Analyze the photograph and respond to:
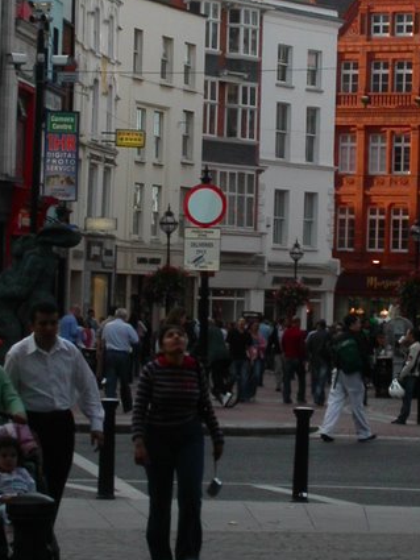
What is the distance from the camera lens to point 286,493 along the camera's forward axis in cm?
2107

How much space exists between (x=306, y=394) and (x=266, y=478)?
79.4ft

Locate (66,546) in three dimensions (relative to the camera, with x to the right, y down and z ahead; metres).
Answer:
(-1.00, 1.85, 15.83)

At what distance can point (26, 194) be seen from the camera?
5370cm

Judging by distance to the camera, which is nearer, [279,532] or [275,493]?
[279,532]

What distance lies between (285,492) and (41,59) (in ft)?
73.6

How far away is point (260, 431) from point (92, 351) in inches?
461

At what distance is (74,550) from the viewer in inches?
612

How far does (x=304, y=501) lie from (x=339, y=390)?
411 inches

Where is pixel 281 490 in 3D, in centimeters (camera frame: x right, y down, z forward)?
(67, 199, 2142)

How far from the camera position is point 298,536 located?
16.8 m

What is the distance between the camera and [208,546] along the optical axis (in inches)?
627

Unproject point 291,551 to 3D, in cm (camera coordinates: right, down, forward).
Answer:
(57, 188, 1571)

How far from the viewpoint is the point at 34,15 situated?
47.7m

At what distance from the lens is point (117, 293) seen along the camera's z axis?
76.0 m

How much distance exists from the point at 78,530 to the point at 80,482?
15.9 feet

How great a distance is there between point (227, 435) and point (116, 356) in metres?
3.63

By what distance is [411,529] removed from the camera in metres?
17.6

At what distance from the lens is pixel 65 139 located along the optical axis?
1689 inches
